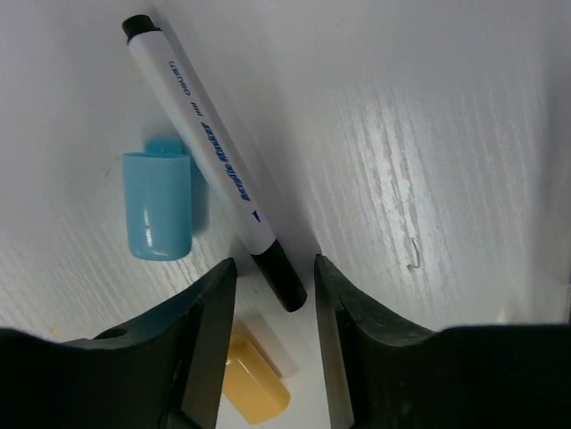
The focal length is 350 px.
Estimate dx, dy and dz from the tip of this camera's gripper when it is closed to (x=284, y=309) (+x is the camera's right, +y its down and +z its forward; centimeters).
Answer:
(0.4, 2.2, 0.9)

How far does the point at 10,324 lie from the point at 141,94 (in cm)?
12.4

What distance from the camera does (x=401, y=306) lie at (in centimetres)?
15.8

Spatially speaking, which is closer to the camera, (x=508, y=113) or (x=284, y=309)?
(x=508, y=113)

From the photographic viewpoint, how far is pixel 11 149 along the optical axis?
135 millimetres

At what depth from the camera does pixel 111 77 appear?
12.7 cm

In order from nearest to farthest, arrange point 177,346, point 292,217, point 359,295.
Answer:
point 177,346
point 359,295
point 292,217

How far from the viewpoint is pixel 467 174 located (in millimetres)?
139

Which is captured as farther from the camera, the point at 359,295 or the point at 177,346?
the point at 359,295

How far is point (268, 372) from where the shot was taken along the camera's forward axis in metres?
0.16

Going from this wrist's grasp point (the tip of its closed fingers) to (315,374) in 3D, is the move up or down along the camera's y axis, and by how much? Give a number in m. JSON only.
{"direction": "down", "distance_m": 0.057}

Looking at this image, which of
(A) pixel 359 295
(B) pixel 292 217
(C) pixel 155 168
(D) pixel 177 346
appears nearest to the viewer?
(D) pixel 177 346

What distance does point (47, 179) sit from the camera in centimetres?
13.9

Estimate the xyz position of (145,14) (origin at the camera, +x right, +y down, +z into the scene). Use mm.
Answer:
(-49, -70, 121)

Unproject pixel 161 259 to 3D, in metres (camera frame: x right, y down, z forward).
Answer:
(-0.048, 0.016, 0.134)

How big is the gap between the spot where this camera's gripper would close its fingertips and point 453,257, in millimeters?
77

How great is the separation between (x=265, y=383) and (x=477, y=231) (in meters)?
0.11

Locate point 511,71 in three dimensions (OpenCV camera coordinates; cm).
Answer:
(8.2, -5.3, 12.7)

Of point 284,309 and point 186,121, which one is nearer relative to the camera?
point 186,121

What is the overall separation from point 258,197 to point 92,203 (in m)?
0.07

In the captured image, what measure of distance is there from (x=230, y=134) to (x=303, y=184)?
34 millimetres

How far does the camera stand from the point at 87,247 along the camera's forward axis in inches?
5.85

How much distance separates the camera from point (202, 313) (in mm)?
89

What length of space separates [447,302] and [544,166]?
6.9 cm

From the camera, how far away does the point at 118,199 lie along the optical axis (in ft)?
0.47

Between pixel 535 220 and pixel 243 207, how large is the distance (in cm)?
12.1

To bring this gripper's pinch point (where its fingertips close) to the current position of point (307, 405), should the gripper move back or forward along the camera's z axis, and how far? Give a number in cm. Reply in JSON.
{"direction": "forward", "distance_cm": 2.7}
